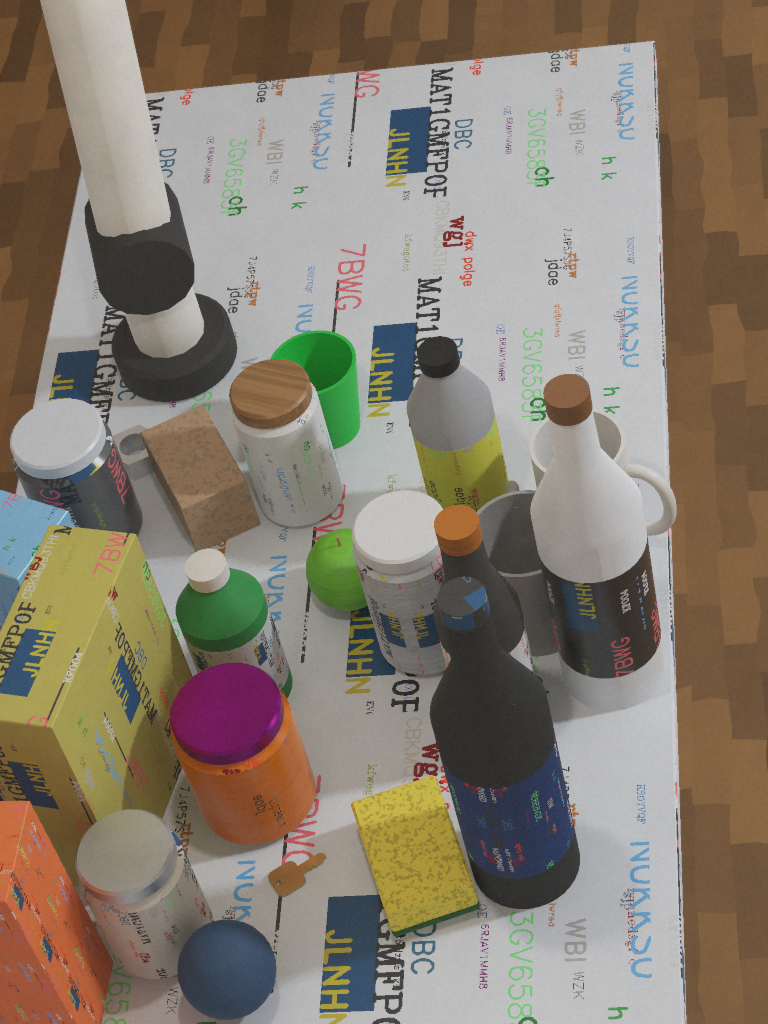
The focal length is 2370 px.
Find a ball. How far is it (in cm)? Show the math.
Position in the image: (226, 969)
Edge pixels: (191, 1004), (261, 934)
Span in pixels = √((261 − 191)² + (1004 − 934)²) = 99 px
Real span ≈ 6.5 cm
Depth = focal length × real span ÷ span in pixels = 2370 × 6.5 ÷ 99 = 155.6 cm
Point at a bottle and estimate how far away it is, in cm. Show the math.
Position in the image: (229, 619)
Edge pixels: (186, 643), (270, 614)
Span in pixels = √((270 − 186)² + (643 − 614)²) = 89 px
Real span ≈ 6.4 cm
Depth = focal length × real span ÷ span in pixels = 2370 × 6.4 ÷ 89 = 170.4 cm
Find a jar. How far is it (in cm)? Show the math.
Position in the image: (75, 466)
Edge pixels: (26, 493), (120, 457)
Span in pixels = √((120 − 26)² + (493 − 457)²) = 101 px
Real span ≈ 7.8 cm
Depth = focal length × real span ÷ span in pixels = 2370 × 7.8 ÷ 101 = 183.0 cm
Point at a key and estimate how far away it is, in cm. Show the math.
Position in the image: (293, 874)
Edge pixels: (273, 887), (325, 855)
Span in pixels = √((325 − 273)² + (887 − 855)²) = 61 px
Real span ≈ 4.3 cm
Depth = focal length × real span ÷ span in pixels = 2370 × 4.3 ÷ 61 = 167.1 cm
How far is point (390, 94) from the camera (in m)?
2.21
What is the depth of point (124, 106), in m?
1.79
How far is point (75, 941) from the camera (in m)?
1.58
